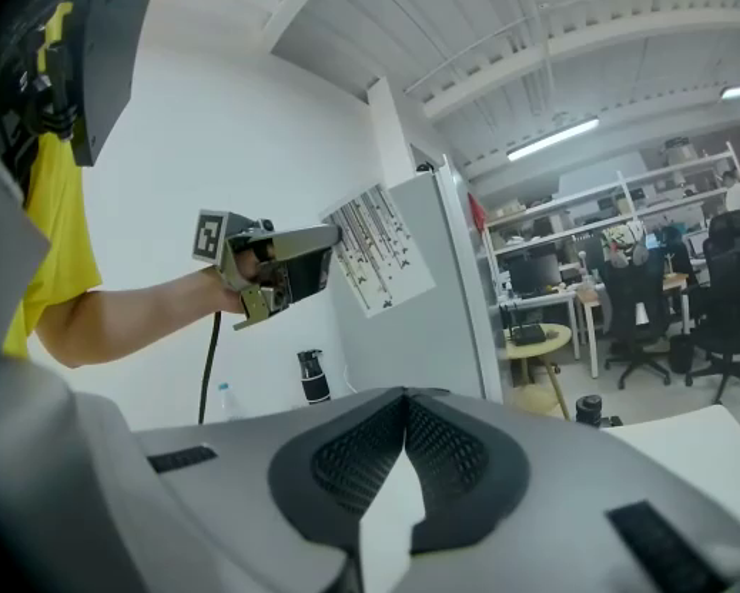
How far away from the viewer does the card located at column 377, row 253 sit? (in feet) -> 0.8 ft
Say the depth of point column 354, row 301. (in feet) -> 2.6 ft
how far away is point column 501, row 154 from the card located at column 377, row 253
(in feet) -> 12.1 ft
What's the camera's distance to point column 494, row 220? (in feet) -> 8.7 ft
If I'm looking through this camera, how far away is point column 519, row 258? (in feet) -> 9.4 ft
